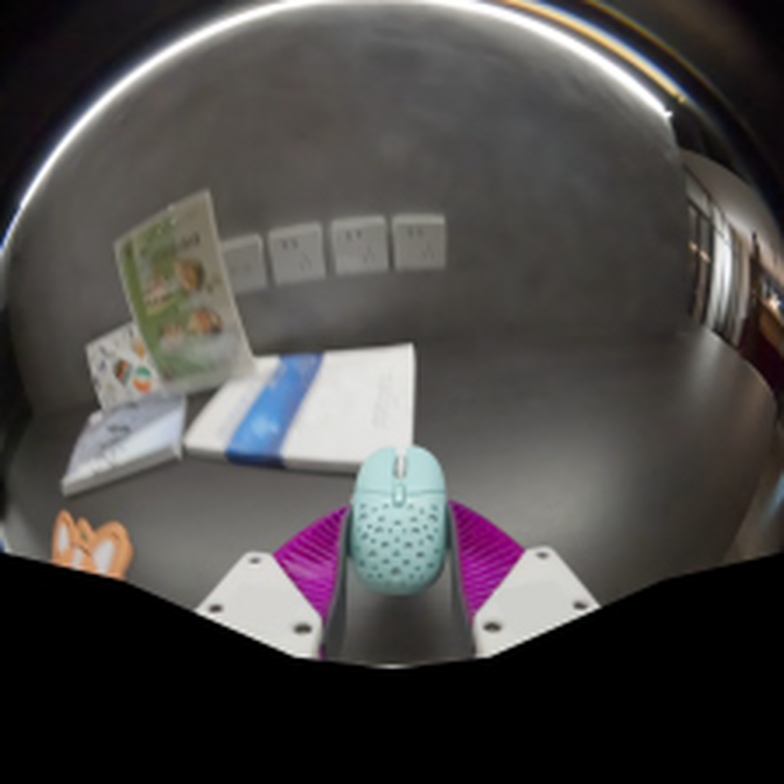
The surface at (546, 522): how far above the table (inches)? 0.0 in.
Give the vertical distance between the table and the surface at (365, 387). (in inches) 1.0 in.
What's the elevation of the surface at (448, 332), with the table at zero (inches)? 0.6 in.
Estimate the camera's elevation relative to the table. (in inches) 10.1 in.
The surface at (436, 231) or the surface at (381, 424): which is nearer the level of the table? The surface at (381, 424).
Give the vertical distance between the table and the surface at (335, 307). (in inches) 3.4 in.
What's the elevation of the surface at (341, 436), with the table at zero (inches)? 0.9 in.
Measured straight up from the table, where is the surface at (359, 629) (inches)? 0.0 in.
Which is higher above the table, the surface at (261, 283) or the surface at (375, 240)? The surface at (375, 240).
